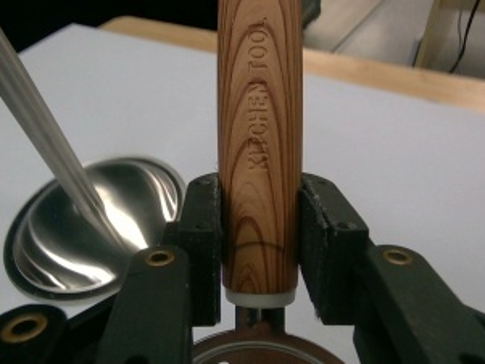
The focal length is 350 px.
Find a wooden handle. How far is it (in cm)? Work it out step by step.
Position in the image: (258, 145)
Endpoints: (219, 154), (300, 154)
Size in the image = 300 - 219 = 81 px
Physical size ≈ 2.2 cm
Distance = focal length × physical size / size in the image = 350 × 2.2 / 81 = 9.5 cm
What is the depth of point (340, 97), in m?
0.362
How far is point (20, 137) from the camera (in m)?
0.385
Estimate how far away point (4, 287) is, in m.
0.252
